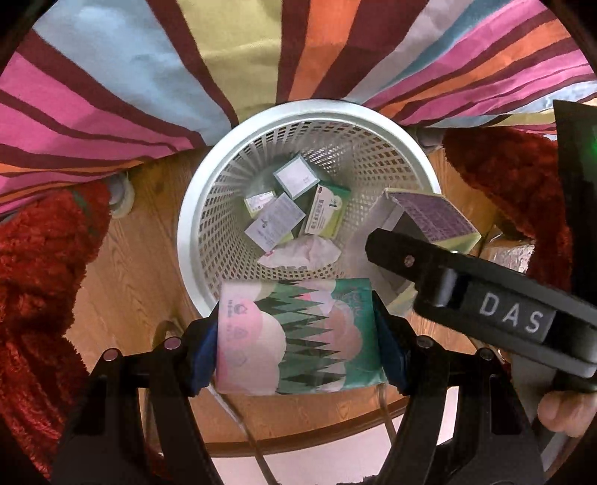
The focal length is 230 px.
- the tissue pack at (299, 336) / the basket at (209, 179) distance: 124mm
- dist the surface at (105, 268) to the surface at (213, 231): 362mm
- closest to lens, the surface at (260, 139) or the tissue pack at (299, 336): the tissue pack at (299, 336)
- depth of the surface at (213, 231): 217mm
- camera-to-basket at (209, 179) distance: 154mm
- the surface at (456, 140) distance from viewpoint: 258mm
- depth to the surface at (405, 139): 167mm
